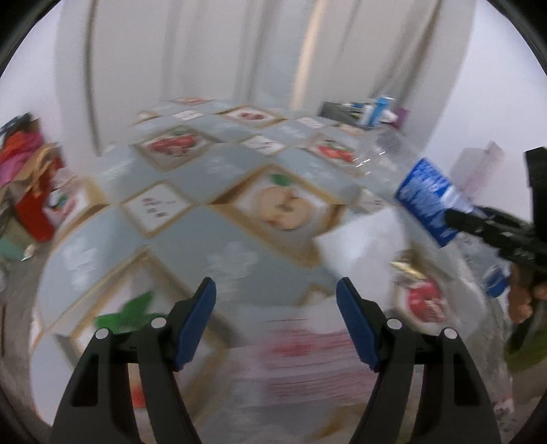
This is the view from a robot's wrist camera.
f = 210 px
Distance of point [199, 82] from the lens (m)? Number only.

0.823

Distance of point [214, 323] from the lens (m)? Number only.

0.142

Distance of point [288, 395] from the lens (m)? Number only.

0.116

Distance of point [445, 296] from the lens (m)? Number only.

0.197

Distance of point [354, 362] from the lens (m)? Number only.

0.138

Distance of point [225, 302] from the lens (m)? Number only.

0.156

